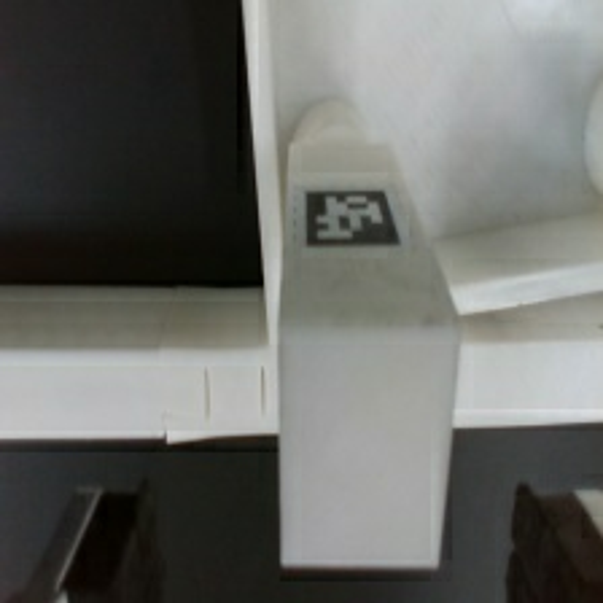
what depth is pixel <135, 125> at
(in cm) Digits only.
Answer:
15.5
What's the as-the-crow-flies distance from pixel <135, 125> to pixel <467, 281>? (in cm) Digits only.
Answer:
12.4
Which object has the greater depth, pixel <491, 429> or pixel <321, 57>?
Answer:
pixel <491, 429>
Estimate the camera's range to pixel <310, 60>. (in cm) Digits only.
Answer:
15.2
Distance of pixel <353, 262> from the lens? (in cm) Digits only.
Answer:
8.1
